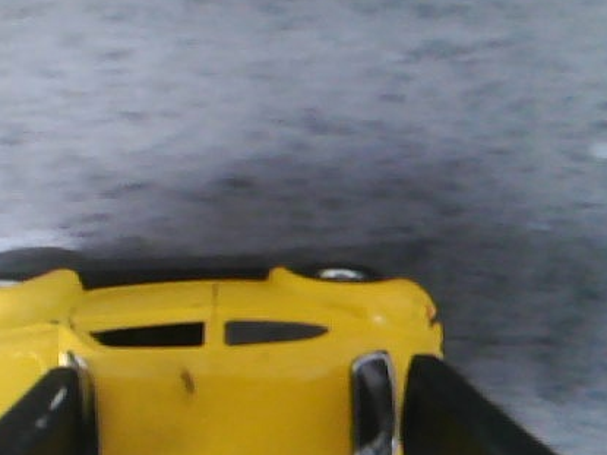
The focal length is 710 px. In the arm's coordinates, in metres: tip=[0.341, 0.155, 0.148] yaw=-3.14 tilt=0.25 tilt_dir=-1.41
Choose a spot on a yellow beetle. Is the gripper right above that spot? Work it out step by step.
Yellow beetle: pixel (243, 391)
Going straight down, the gripper lands at: (254, 416)
Gap right in the image ≈ -0.001 m
Gap up in the image ≈ 0.006 m
Image right, in the arm's axes = (cos(yaw), sin(yaw)) = (cos(-3.14), sin(-3.14)) = (-1.000, -0.002)
Image up, in the arm's axes = (-sin(yaw), cos(yaw)) = (0.002, -1.000)
Move = gap right × image right + gap up × image up = -0.001 × (-1.000, -0.002) + 0.006 × (0.002, -1.000) = (0.001, -0.006) m
Target = tip + move = (0.341, 0.155) + (0.001, -0.006) = (0.342, 0.149) m
Length of the move = √(0.001² + (-0.006)²) = 0.006 m
Lined up (within 0.02 m)? 0.006 < 0.02, so yes
